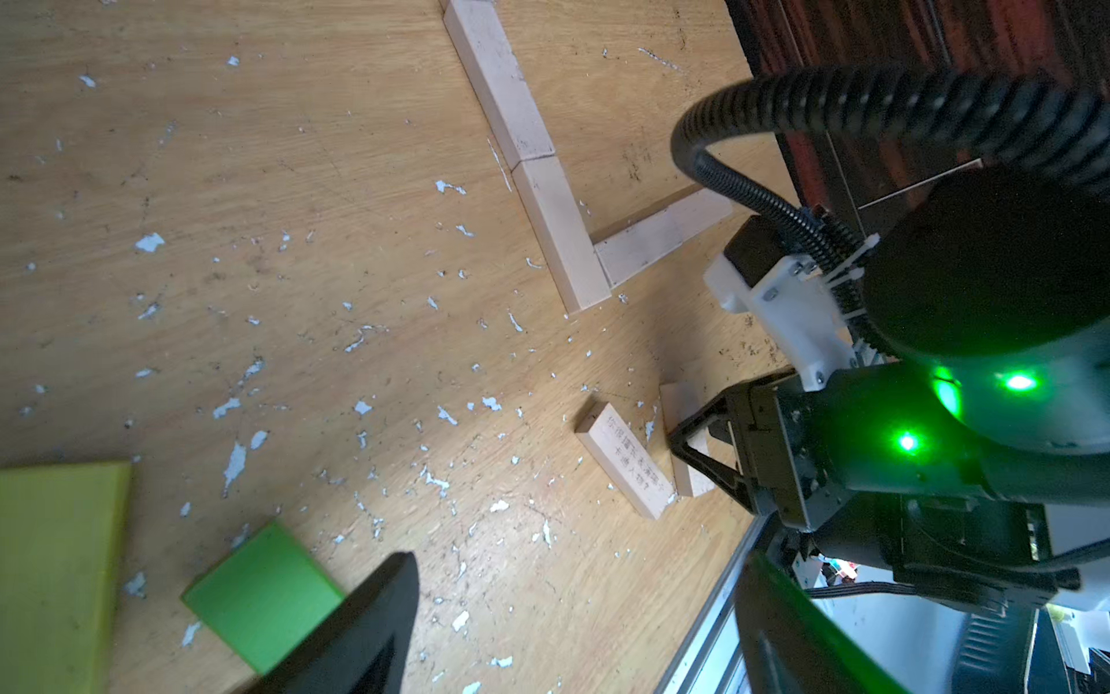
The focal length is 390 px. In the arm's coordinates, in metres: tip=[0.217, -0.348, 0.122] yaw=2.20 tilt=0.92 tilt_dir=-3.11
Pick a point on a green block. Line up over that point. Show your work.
Green block: pixel (267, 596)
Where the gripper would land: (428, 518)
Gap right in the picture ≈ -0.057 m
Gap up in the picture ≈ -0.018 m
Picture right, in the arm's axes = (cos(yaw), sin(yaw)) = (cos(2.20), sin(2.20)) = (-0.589, 0.808)
Picture up, in the arm's axes = (-sin(yaw), cos(yaw)) = (-0.808, -0.589)
Move = gap right × picture right + gap up × picture up = -0.057 × (-0.589, 0.808) + (-0.018) × (-0.808, -0.589) = (0.048, -0.035) m
Target = tip + move = (0.217, -0.348) + (0.048, -0.035) = (0.265, -0.383) m
Length of the move = √(0.048² + (-0.035)²) = 0.059 m
Lined up to begin with (within 0.02 m)? 0.059 ≥ 0.02, so no
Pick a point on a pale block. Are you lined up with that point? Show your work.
Pale block: pixel (610, 442)
Where the gripper would land: (428, 518)
Gap right in the picture ≈ 0.101 m
Gap up in the picture ≈ 0.033 m
Picture right, in the arm's axes = (cos(yaw), sin(yaw)) = (cos(2.20), sin(2.20)) = (-0.589, 0.808)
Picture up, in the arm's axes = (-sin(yaw), cos(yaw)) = (-0.808, -0.589)
Move = gap right × picture right + gap up × picture up = 0.101 × (-0.589, 0.808) + 0.033 × (-0.808, -0.589) = (-0.086, 0.062) m
Target = tip + move = (0.217, -0.348) + (-0.086, 0.062) = (0.131, -0.286) m
Length of the move = √((-0.086)² + 0.062²) = 0.106 m
Lined up (within 0.02 m)? 0.106 ≥ 0.02, so no
